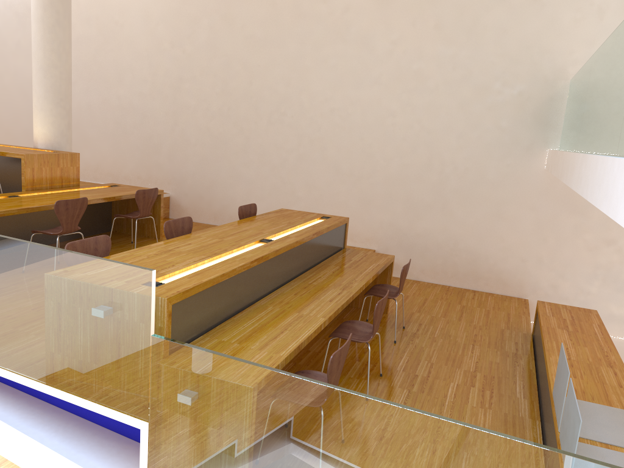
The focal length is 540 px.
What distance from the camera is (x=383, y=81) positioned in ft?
21.8

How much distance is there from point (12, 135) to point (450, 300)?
741 cm

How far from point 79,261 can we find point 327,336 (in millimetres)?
2576

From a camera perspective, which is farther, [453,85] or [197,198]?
[197,198]

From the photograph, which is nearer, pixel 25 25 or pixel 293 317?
pixel 293 317

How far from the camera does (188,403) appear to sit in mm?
2524

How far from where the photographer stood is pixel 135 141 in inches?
317

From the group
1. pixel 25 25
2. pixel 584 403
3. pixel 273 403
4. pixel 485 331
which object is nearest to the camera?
pixel 273 403

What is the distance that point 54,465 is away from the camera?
2.91m

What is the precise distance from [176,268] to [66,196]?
9.43ft

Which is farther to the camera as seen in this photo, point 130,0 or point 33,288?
point 130,0

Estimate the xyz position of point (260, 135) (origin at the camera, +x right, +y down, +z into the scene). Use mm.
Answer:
(-698, -1334, 7327)

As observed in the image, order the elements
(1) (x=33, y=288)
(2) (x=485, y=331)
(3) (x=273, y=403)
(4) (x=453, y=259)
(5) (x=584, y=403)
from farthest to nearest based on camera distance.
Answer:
(4) (x=453, y=259), (2) (x=485, y=331), (5) (x=584, y=403), (1) (x=33, y=288), (3) (x=273, y=403)

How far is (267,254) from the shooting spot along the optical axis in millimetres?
3727

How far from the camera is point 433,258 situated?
6.77 meters

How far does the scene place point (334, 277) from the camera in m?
4.43

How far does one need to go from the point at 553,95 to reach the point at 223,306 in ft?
15.4

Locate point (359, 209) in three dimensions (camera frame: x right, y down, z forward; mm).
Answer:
(613, -312, 7009)

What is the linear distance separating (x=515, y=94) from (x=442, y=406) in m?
3.97

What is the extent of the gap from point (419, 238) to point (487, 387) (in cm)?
298

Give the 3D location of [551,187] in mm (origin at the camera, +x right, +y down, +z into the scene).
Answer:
(2742, -533, 6179)

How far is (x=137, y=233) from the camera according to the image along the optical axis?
22.0ft

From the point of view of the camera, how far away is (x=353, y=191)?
7.00m
